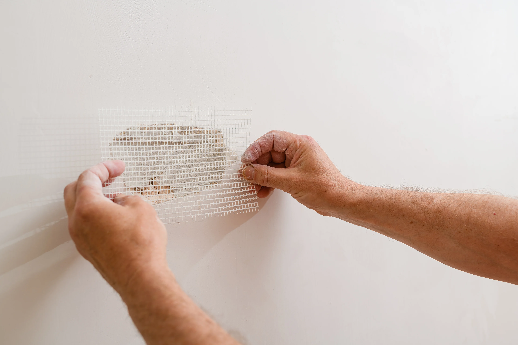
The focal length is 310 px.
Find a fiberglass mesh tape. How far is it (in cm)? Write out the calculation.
Location: (180, 160)
Edges: (100, 136), (252, 186)
Size in the image = sqrt((252 - 100)^2 + (186 - 136)^2) = 160 px
True size: about 18.5 cm
Depth = focal length * true size / size in the image = 310 * 18.5 / 160 = 35.8 cm
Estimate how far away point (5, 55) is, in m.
0.313
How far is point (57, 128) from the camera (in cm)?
32.4
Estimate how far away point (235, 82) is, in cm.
38.5
